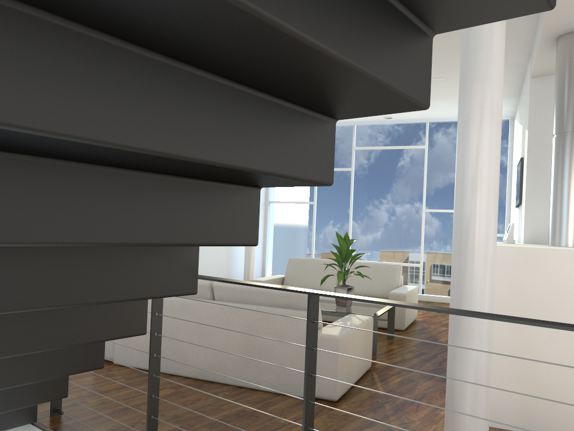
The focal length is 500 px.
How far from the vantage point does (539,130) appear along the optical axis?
4055mm

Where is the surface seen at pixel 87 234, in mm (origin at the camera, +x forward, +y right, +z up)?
(1005, -402, -39)

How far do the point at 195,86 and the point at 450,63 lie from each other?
13.3ft

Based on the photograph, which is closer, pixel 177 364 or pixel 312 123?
pixel 312 123

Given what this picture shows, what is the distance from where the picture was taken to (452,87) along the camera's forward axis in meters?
5.18

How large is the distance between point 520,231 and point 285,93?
13.1 ft

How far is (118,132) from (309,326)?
0.80 metres

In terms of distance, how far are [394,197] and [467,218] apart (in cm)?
530

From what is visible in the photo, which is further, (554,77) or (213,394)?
(554,77)

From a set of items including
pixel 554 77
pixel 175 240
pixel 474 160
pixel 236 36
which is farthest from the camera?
pixel 554 77

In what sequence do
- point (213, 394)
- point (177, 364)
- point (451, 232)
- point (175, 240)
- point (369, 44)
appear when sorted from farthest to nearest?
point (451, 232)
point (177, 364)
point (213, 394)
point (175, 240)
point (369, 44)

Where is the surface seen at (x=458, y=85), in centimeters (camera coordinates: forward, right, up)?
(507, 172, 131)

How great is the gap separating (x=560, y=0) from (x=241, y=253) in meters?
4.96

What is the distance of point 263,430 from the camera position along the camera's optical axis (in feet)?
7.08

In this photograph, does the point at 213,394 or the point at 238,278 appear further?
the point at 238,278

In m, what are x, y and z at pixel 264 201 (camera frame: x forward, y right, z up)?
(7.58, -0.33, 0.21)

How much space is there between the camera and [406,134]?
6.92 meters

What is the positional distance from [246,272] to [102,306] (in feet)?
16.4

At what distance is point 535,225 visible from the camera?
4.04 metres

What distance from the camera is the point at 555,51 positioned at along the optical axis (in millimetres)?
3517

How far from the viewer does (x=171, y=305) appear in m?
2.91

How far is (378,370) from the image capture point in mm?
3176

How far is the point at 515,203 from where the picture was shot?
5364 mm
